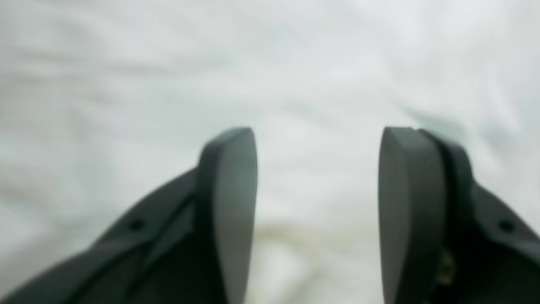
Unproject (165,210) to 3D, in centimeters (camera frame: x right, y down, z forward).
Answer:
(-2.0, 1.1, 8.9)

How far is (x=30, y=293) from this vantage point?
0.222ft

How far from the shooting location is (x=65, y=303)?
6.4 centimetres

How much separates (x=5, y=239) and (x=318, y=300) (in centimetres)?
14.8

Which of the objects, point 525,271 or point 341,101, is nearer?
point 525,271

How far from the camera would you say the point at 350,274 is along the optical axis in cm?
18.8

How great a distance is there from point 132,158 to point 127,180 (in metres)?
0.01

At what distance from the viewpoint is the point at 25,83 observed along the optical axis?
0.21 meters

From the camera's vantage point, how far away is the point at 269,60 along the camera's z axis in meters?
0.19

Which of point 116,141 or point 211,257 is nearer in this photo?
point 211,257

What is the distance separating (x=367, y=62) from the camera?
180mm

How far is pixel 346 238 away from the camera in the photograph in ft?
0.62

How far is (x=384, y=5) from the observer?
178mm

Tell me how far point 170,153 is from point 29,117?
2.56 inches

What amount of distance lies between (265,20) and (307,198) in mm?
76

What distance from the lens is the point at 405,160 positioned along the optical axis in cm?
8.8

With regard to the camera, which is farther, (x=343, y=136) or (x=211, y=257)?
(x=343, y=136)

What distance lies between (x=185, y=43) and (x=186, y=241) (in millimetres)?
126

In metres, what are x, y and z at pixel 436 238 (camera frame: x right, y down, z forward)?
(0.031, 0.016, 0.079)

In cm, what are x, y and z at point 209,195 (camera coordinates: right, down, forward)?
(-1.2, 0.9, 8.9)

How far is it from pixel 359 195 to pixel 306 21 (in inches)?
2.95
